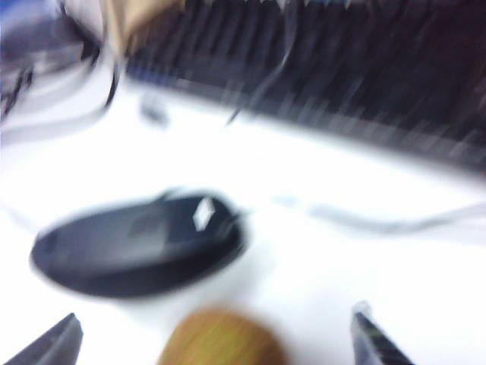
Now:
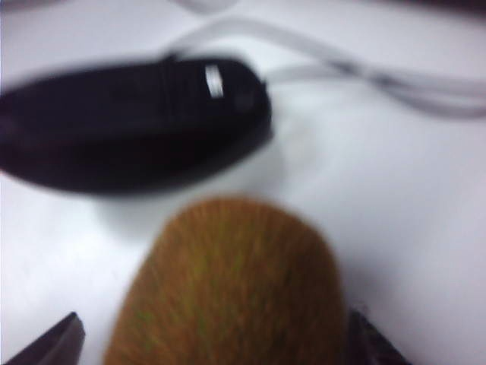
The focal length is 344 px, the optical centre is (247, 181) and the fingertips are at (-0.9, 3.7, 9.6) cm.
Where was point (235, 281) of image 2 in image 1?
out of view
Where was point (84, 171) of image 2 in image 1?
[114, 285]
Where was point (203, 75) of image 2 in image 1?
[190, 211]
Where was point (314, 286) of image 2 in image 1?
out of view
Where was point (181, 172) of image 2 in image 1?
[181, 281]
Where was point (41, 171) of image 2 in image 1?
[83, 286]
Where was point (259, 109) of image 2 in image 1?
[233, 234]
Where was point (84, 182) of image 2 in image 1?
[113, 292]
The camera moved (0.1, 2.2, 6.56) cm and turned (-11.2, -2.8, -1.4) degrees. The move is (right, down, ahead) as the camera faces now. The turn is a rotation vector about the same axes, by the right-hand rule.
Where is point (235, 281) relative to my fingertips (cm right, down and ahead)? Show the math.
In image 1: out of view, so can't triangulate
Estimated depth ≈ 7.0 cm
Right of the camera = (x − centre x) × depth ÷ focal length = (235 − 247) × 7.0 ÷ 344 = -0.2 cm
Down from the camera = (y − centre y) × depth ÷ focal length = (281 − 181) × 7.0 ÷ 344 = 2.0 cm
Offset = (right, down, depth) − fingertips = (-0.2, 2.0, 7.0) − (-0.9, 3.7, 9.6) = (0.7, -1.7, -2.6) cm
Between the fingers? no
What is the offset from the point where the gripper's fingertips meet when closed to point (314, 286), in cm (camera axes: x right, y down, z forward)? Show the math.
In image 1: out of view, so can't triangulate
Estimated depth ≈ 7.8 cm
Right of the camera = (x − centre x) × depth ÷ focal length = (314 − 247) × 7.8 ÷ 344 = 1.5 cm
Down from the camera = (y − centre y) × depth ÷ focal length = (286 − 181) × 7.8 ÷ 344 = 2.4 cm
Offset = (right, down, depth) − fingertips = (1.5, 2.4, 7.8) − (-0.9, 3.7, 9.6) = (2.4, -1.3, -1.8) cm
Between the fingers? no
